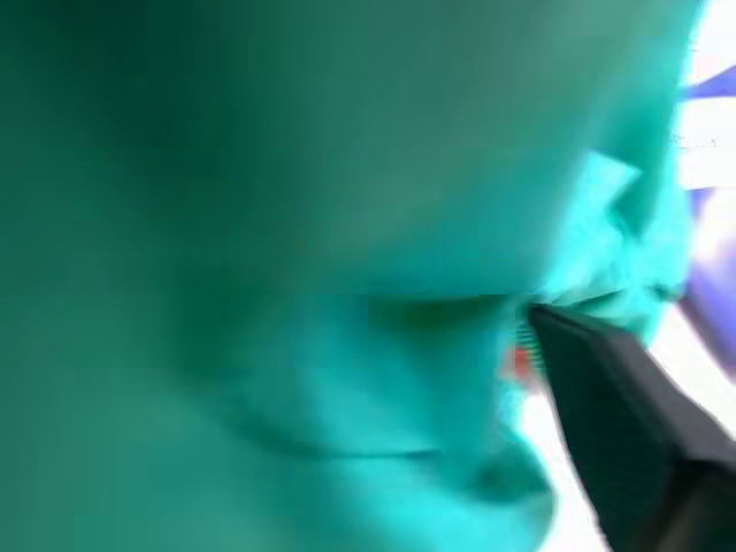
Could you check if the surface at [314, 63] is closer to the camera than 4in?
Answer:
yes
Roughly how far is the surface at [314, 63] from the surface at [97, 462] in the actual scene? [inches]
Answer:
roughly 3.0in
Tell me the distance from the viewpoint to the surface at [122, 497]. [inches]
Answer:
roughly 3.2in
